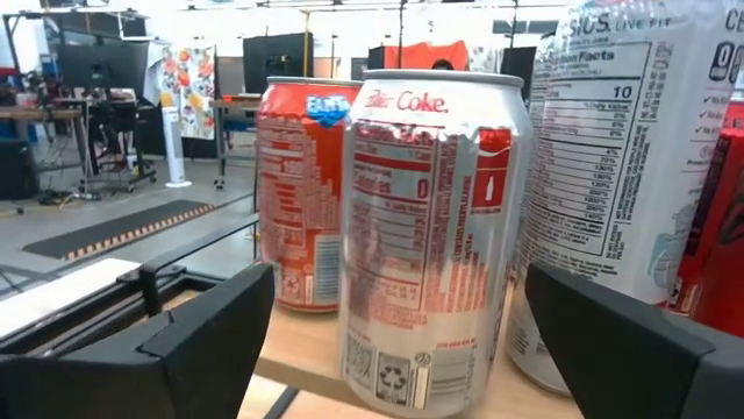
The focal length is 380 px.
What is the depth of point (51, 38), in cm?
377.5
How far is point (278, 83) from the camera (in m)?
0.182
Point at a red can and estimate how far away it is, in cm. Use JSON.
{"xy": [297, 192], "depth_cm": 18.4}
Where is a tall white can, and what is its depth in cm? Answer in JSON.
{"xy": [616, 164], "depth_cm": 12.5}
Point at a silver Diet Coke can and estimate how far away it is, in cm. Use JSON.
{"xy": [430, 234], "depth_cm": 11.6}
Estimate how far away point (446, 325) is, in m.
0.127
